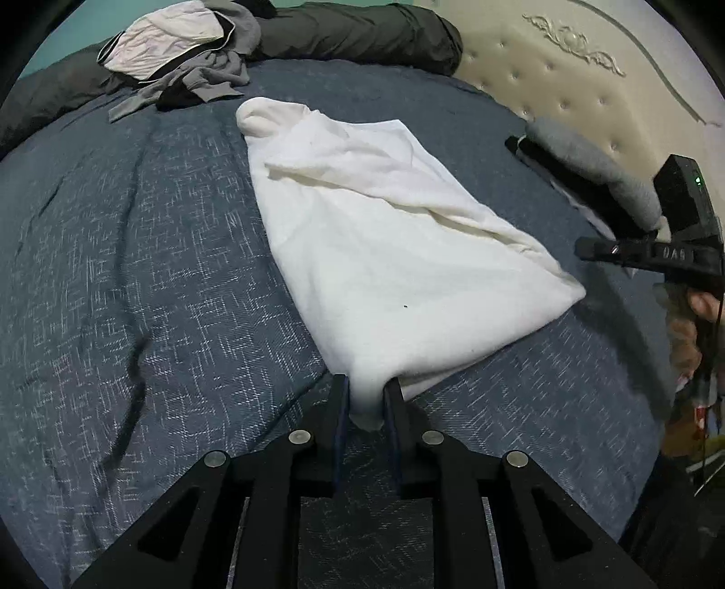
point (419, 396) camera depth: 6.3 inches
lens-to-point (553, 415) distance: 6.7 inches
closer: point (260, 387) or point (496, 117): Point (260, 387)
point (510, 434) depth value: 6.2 inches
closer to camera (point (264, 466) vs point (379, 507)): Point (264, 466)
